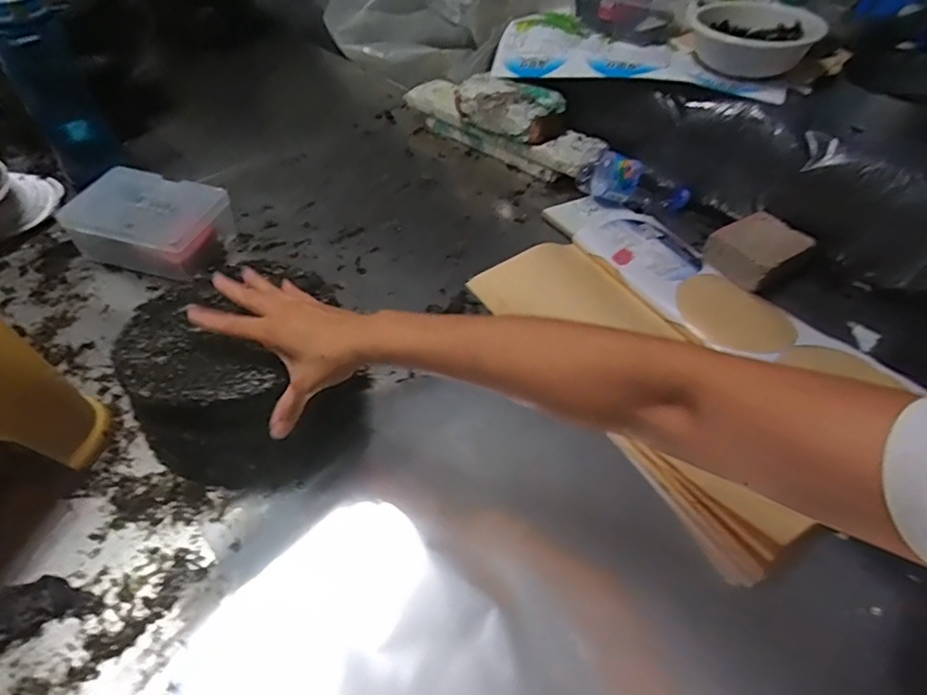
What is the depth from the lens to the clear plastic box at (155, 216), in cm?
72.1
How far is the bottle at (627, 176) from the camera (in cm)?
88.7
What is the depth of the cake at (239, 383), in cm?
53.2
